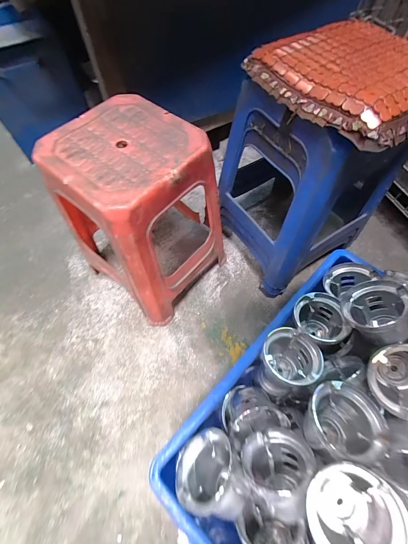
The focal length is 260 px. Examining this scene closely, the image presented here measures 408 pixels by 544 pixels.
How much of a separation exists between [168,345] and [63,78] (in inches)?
36.58

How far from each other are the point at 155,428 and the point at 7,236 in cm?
77.0

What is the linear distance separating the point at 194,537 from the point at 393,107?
2.068 feet

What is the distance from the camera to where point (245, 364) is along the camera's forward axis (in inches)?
17.33

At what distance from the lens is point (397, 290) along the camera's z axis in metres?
0.39

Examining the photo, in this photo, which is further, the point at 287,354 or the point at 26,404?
the point at 26,404

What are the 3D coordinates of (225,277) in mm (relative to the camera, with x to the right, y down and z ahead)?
(67, 18, 819)

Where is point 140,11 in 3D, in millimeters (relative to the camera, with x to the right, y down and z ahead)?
(-147, -602, 603)

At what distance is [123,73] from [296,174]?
580 mm

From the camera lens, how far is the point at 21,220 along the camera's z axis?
0.89 m

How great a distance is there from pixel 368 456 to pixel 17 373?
775 millimetres

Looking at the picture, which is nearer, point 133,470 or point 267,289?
point 133,470

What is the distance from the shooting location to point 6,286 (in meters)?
0.79

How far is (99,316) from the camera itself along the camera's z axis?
0.76 metres

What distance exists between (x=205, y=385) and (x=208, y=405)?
0.28 metres

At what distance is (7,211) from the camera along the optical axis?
90.8cm

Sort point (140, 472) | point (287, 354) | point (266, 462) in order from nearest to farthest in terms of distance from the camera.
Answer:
point (266, 462)
point (287, 354)
point (140, 472)

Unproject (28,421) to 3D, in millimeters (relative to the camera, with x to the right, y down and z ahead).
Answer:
(-424, 362, 630)

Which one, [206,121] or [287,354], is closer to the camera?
[287,354]

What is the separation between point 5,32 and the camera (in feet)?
2.84

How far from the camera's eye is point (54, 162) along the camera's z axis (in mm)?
452

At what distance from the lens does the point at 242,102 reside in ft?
1.69

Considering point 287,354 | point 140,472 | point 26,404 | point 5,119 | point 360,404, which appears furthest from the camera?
point 5,119
